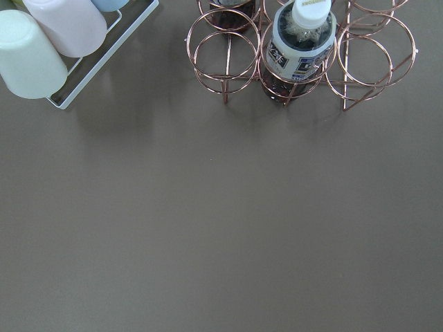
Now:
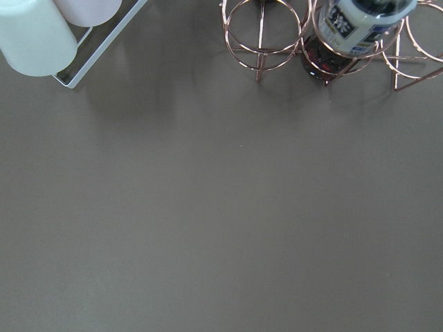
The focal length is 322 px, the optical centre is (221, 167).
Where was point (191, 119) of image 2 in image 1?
[167, 135]
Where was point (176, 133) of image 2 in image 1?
[153, 148]
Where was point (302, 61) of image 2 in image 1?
[262, 85]
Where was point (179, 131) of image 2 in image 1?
[156, 146]
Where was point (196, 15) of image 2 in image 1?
[173, 47]
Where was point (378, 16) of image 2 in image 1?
[302, 50]
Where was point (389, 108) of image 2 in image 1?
[339, 125]
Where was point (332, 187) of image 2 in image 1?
[291, 195]
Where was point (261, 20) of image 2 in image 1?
[229, 51]
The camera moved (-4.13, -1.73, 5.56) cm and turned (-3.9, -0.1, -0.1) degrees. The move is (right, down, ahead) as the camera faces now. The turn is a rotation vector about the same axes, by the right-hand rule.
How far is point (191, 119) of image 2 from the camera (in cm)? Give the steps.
Same point in image 1: (167, 135)
Lens distortion: small
Without the rotation = (167, 135) rotated by (3.9, 0.1, 0.1) degrees = (167, 113)
Parallax in x = 167 − 191 = -24 px
Pixels from centre = 167 − 221 = -54 px
Depth = (focal length × move right − pixels from centre × move ahead) ÷ parallax = (322 × (-4.13) − (-54) × 5.56) ÷ (-24) = (-1329.86 − (-300.24)) ÷ (-24) = -1029.62 ÷ (-24) = 42.9 cm
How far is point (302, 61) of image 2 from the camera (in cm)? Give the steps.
Same point in image 1: (262, 85)
Lens distortion: small
Without the rotation = (262, 85) rotated by (3.9, 0.1, 0.1) degrees = (264, 61)
Parallax in x = 264 − 302 = -38 px
Pixels from centre = 264 − 221 = 43 px
Depth = (focal length × move right − pixels from centre × move ahead) ÷ parallax = (322 × (-4.13) − 43 × 5.56) ÷ (-38) = (-1329.86 − 239.08) ÷ (-38) = -1568.94 ÷ (-38) = 41.3 cm
